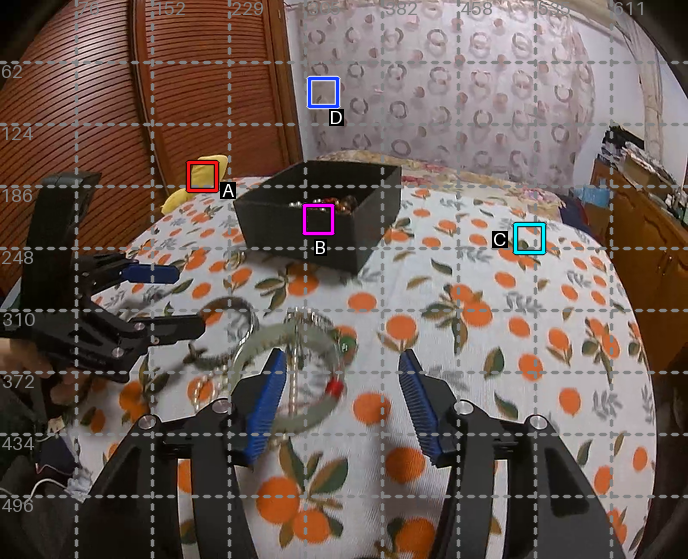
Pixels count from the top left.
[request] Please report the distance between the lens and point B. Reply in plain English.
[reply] The estimated depth of point B from the camera is 198mm.
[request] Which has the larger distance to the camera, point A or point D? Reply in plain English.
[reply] Between point A and point D, the object deeper in the scene is point D.
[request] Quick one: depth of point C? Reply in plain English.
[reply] From where the picture was taken, point C is about 246mm away.
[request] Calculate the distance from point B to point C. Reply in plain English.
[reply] The distance from point B to point C is 237mm.
